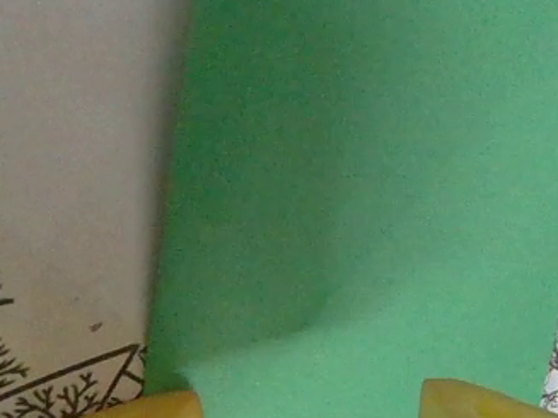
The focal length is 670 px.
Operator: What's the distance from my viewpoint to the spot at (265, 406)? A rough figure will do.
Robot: 10 cm
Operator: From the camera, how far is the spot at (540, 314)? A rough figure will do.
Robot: 14 cm
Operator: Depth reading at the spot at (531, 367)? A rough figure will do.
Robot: 14 cm
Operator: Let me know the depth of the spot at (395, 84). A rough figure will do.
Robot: 9 cm
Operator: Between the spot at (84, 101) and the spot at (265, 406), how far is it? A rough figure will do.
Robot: 5 cm
